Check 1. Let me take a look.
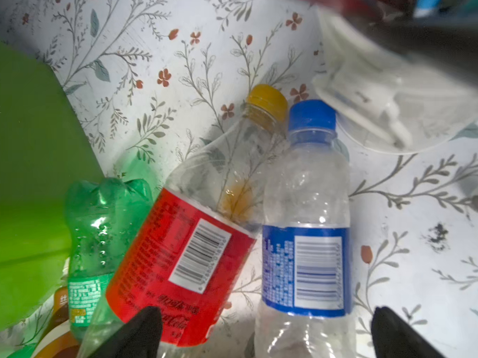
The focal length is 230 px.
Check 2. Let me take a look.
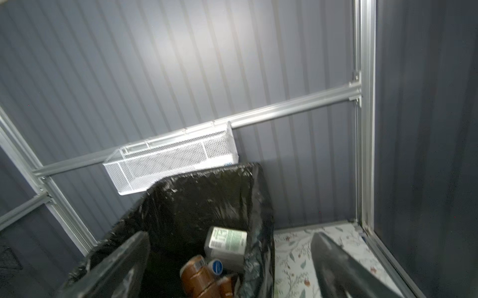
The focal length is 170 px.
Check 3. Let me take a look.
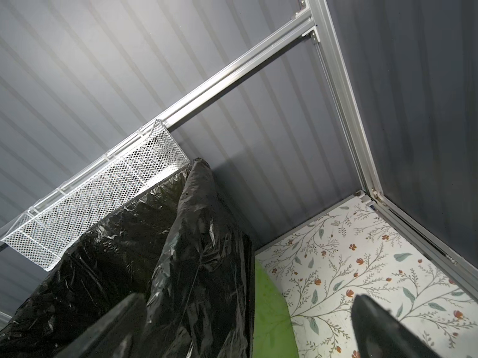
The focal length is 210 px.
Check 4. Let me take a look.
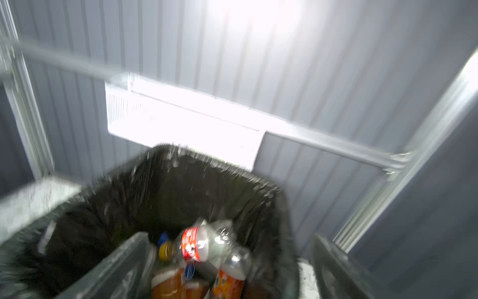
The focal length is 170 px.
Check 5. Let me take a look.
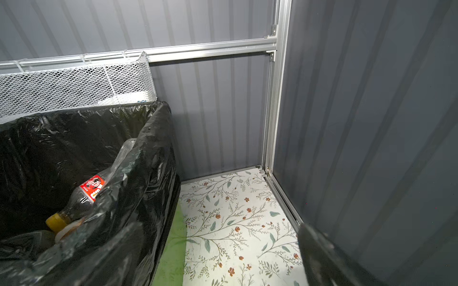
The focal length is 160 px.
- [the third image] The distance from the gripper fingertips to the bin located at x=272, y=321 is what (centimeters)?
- around 34.4cm
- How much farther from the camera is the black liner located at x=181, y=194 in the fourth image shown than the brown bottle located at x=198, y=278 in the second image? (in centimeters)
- 8.4cm
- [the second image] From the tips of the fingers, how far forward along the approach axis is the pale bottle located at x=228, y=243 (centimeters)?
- around 21.8cm
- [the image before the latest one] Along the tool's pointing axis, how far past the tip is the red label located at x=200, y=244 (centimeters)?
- around 14.5cm
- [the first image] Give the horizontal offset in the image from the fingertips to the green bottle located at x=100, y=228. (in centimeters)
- 12.1cm left
